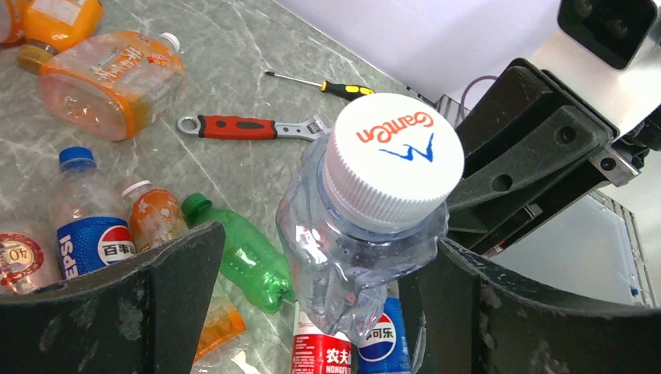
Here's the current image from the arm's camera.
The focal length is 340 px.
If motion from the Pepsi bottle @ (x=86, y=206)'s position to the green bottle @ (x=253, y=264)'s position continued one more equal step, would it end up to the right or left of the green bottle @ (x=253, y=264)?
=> right
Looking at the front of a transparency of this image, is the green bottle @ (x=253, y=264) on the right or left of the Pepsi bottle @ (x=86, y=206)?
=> right
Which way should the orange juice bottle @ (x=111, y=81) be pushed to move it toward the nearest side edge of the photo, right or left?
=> left
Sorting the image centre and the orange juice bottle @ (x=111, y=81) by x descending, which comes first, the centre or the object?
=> the centre
